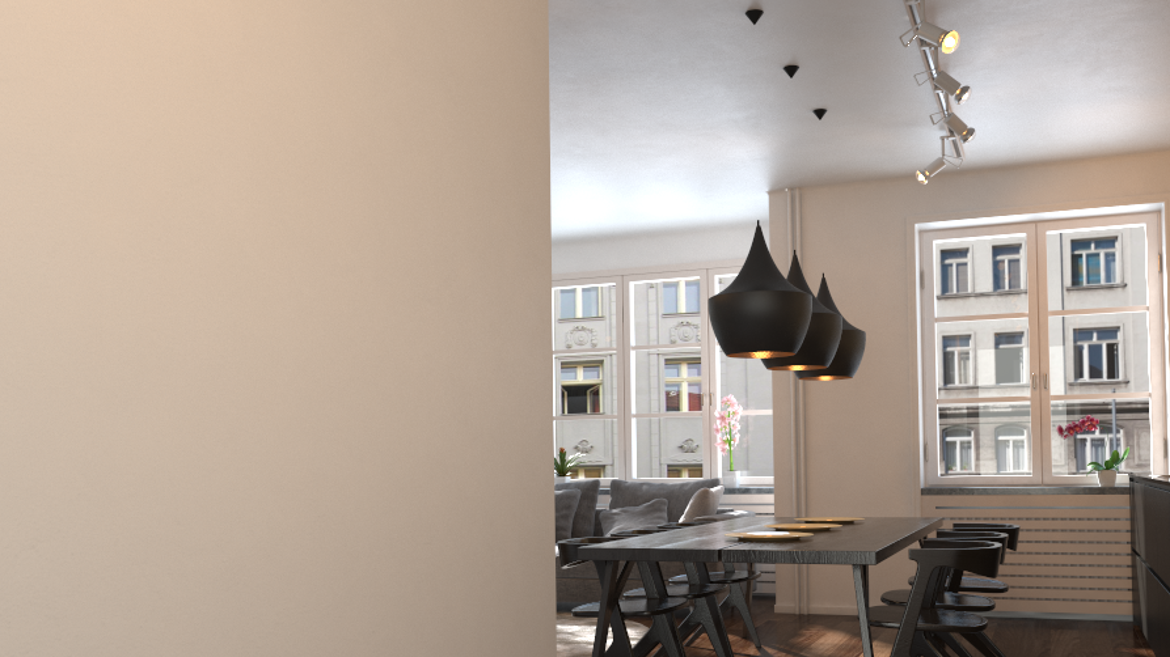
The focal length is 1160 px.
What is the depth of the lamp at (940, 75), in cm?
494.3
